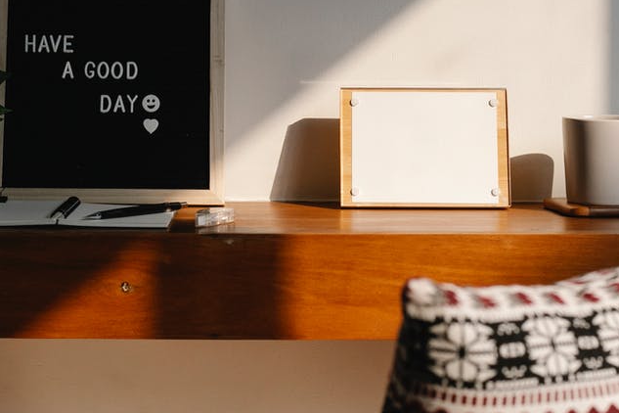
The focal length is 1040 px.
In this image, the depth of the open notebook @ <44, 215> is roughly 104 cm.
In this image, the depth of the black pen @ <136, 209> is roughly 107 cm.
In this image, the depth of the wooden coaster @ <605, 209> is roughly 109 cm.
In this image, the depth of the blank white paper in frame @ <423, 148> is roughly 116 cm.
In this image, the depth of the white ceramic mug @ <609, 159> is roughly 109 cm.
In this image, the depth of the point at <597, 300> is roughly 62 cm.
